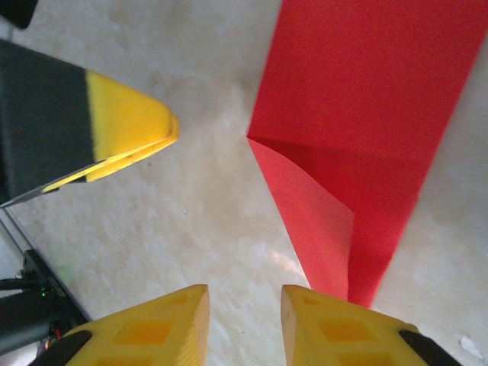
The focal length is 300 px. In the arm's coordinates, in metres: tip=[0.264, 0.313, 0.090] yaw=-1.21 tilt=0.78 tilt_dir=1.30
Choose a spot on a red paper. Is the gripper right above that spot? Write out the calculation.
Red paper: at (364, 78)
Going straight down, the gripper lands at: (340, 251)
Gap right in the image ≈ 0.012 m
Gap up in the image ≈ 0.086 m
Image right, in the arm's axes = (cos(yaw), sin(yaw)) = (cos(-1.21), sin(-1.21)) = (0.353, -0.936)
Image up, in the arm's axes = (-sin(yaw), cos(yaw)) = (0.936, 0.353)
Move = gap right · image right + gap up · image up = 0.012 · (0.353, -0.936) + 0.086 · (0.936, 0.353) = (0.085, 0.019) m
Goal = tip + move = (0.264, 0.313) + (0.085, 0.019) = (0.349, 0.332) m
Length of the move = √(0.085² + 0.019²) = 0.087 m
Lined up (within 0.02 m)? 0.087 ≥ 0.02, so no
